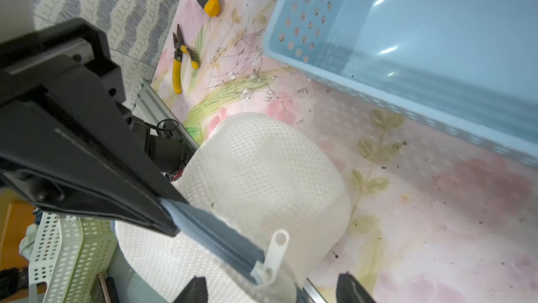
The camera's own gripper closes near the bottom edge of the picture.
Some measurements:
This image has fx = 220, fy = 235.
[INFO] the blue basket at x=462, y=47 left or right of hand: Right.
[INFO] fingers to the blue basket forward along the gripper's axis: 0.154 metres.
[INFO] vertical aim offset for the blue basket, gripper frame: Up by 0.083 metres.
